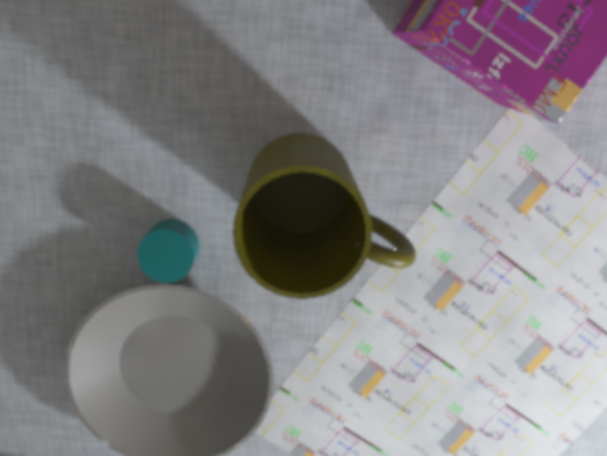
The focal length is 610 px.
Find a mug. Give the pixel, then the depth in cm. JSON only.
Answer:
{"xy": [308, 220], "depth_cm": 40.7}

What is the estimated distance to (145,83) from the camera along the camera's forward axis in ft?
1.261

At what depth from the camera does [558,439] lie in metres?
0.465

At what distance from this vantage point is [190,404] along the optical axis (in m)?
0.446

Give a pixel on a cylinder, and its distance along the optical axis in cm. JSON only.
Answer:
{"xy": [168, 250], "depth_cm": 39.0}

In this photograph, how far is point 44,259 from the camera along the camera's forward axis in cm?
41.6

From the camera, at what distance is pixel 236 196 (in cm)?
40.6

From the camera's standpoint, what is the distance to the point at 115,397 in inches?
17.23

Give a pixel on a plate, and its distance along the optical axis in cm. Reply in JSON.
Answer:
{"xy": [169, 375], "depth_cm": 43.9}
